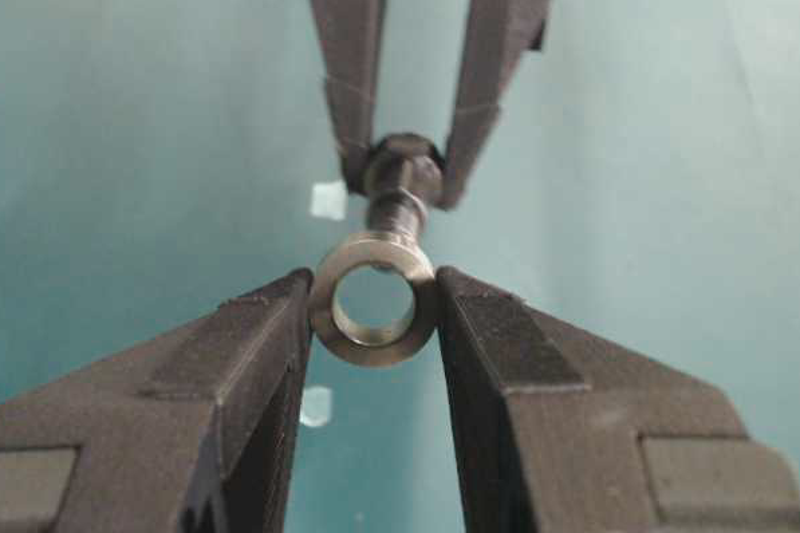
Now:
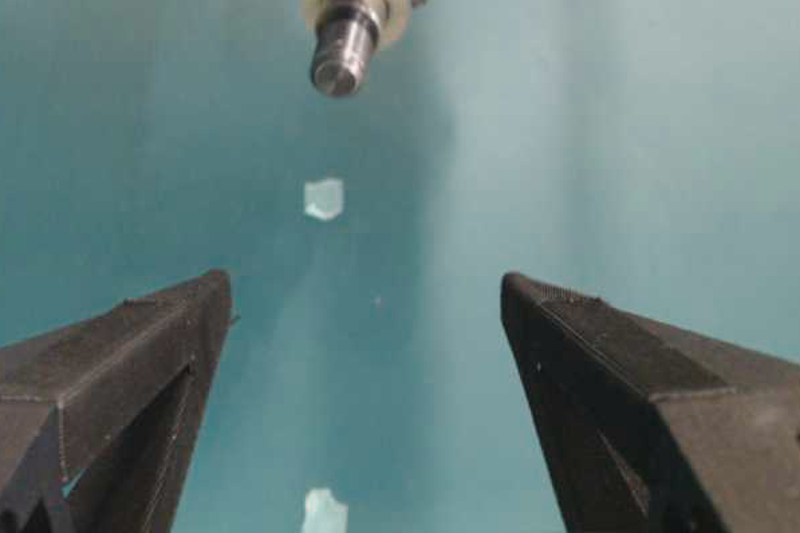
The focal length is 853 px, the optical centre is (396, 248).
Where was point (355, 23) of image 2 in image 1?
[405, 208]
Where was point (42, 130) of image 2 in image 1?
[45, 290]
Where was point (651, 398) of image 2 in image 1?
on the gripper
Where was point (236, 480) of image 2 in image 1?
out of view
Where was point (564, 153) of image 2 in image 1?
hidden
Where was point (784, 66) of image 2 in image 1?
[766, 296]
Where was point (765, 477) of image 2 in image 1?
on the gripper
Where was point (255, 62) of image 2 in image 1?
[266, 245]
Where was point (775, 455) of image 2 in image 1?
on the gripper
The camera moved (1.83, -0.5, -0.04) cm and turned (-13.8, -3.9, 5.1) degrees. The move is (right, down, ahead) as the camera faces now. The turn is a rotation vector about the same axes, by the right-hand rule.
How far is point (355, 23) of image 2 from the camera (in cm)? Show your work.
In image 1: (405, 208)
Lens distortion: small
With the camera's turn undone = (405, 208) rotated by (13.8, 3.9, -5.1) degrees = (452, -8)
Parallax in x = 452 - 355 = 97 px
Pixels from centre = 452 - 396 = 56 px
Depth = (focal length · move right - pixels from centre · move ahead) / parallax = (853 · 1.83 - 56 · (-0.04)) / 97 = (1560.99 - (-2.24)) / 97 = 1563.23 / 97 = 16.1 cm
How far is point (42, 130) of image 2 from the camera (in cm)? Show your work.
In image 1: (45, 290)
Lens distortion: small
With the camera's turn undone = (45, 290) rotated by (13.8, 3.9, -5.1) degrees = (103, 113)
Parallax in x = 103 - 42 = 61 px
Pixels from centre = 103 - 396 = -293 px
Depth = (focal length · move right - pixels from centre · move ahead) / parallax = (853 · 1.83 - (-293) · (-0.04)) / 61 = (1560.99 - 11.72) / 61 = 1549.27 / 61 = 25.4 cm
